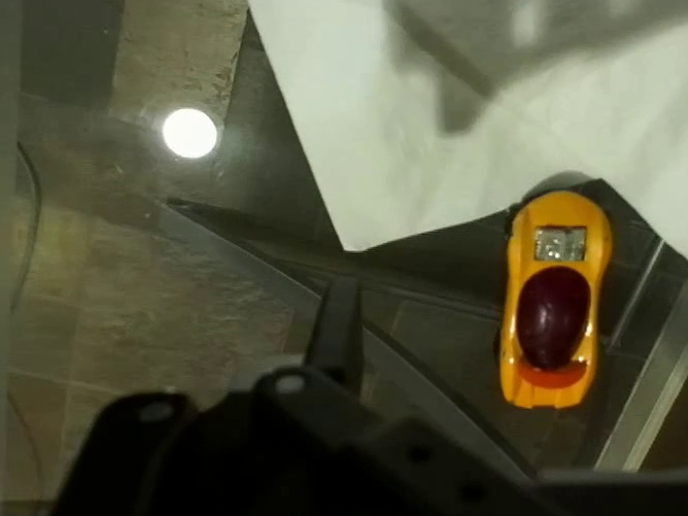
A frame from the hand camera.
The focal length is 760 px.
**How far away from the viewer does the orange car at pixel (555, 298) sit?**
About 21.9 cm

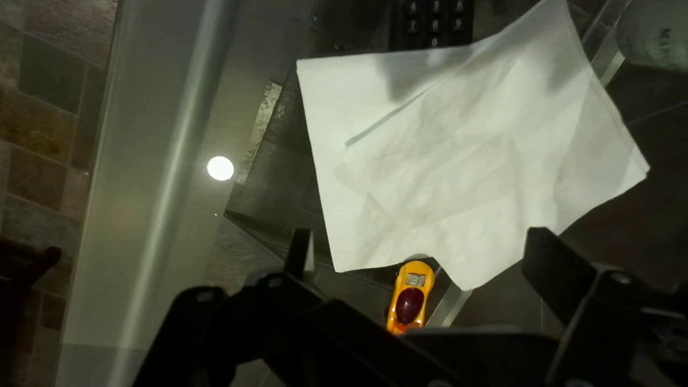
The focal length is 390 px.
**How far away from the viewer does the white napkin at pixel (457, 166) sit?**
About 27.7 cm

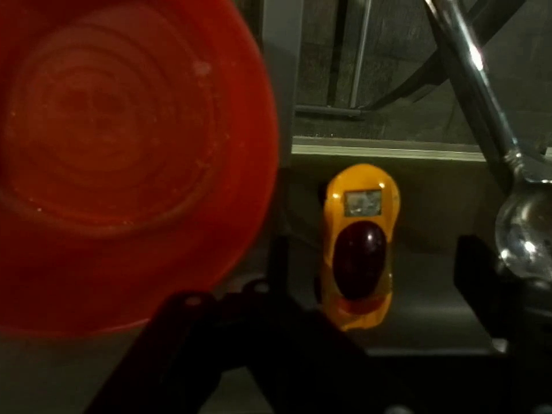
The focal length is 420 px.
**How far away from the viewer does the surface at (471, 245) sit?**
About 14.8 cm

